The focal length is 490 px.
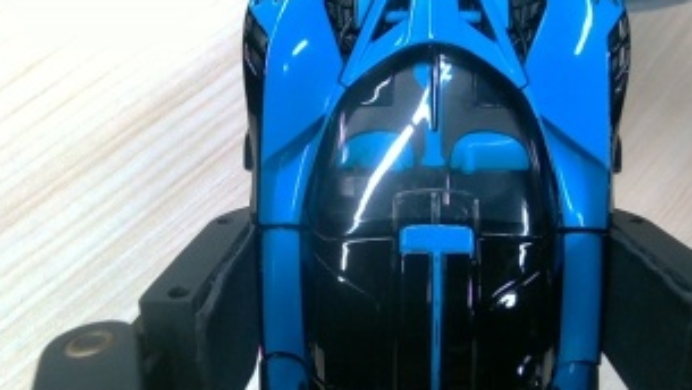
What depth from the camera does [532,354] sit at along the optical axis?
0.236 ft

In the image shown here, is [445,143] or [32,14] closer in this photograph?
[445,143]

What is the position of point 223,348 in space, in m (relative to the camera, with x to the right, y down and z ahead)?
(-0.017, 0.021, 0.068)

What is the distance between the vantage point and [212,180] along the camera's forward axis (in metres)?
0.178

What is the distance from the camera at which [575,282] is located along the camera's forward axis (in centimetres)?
7.6

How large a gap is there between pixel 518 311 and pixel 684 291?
0.022m

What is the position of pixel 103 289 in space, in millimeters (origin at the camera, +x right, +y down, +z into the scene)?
(-79, 31, 163)

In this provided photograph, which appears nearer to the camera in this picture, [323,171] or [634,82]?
[323,171]

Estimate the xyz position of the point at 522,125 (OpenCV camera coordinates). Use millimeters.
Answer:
(28, -11, 75)

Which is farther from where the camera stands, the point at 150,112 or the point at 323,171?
the point at 150,112

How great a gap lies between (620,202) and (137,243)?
0.566 ft

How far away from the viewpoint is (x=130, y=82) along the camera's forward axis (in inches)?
7.56

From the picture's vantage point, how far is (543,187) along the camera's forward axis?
0.242ft

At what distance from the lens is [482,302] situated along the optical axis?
0.230 feet

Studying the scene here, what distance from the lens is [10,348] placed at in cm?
15.6

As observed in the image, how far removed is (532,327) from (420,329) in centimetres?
1.7

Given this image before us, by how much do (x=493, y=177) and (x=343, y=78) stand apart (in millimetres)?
28

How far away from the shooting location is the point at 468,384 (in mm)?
70

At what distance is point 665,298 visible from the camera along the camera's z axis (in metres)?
0.062

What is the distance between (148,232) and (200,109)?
50 mm

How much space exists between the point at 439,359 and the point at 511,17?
5.4cm
